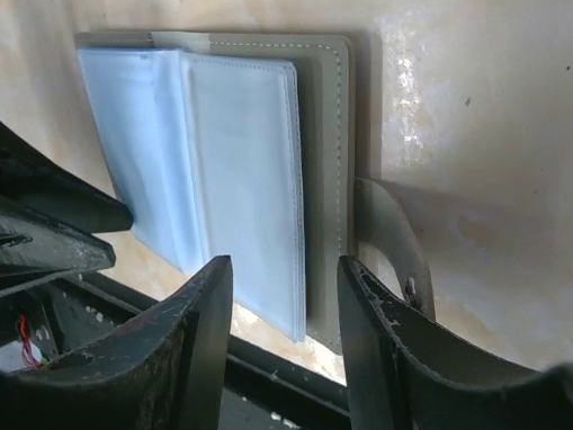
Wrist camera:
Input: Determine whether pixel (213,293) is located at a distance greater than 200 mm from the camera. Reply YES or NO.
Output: NO
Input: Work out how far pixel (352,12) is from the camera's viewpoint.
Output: 129 mm
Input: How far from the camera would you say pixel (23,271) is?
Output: 225 mm
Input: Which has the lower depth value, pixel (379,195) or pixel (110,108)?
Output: pixel (379,195)
